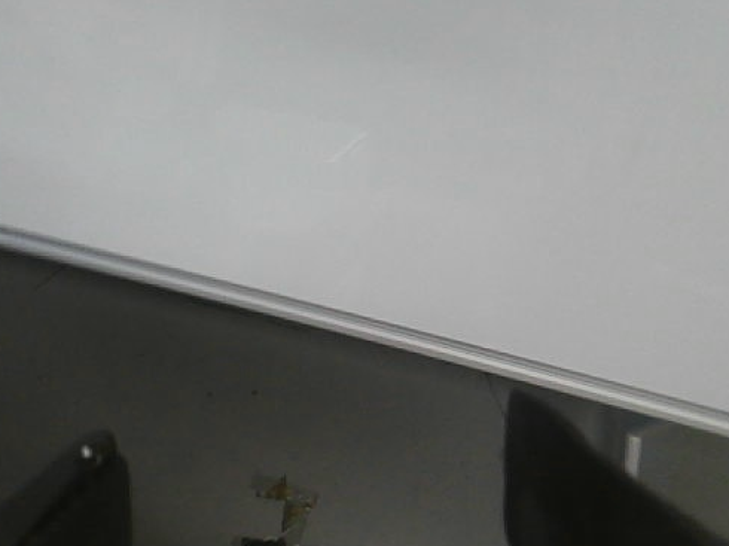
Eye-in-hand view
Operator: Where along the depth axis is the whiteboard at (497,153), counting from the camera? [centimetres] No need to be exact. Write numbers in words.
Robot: thirty-six centimetres
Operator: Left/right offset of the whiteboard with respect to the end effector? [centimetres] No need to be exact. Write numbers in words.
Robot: right by nine centimetres
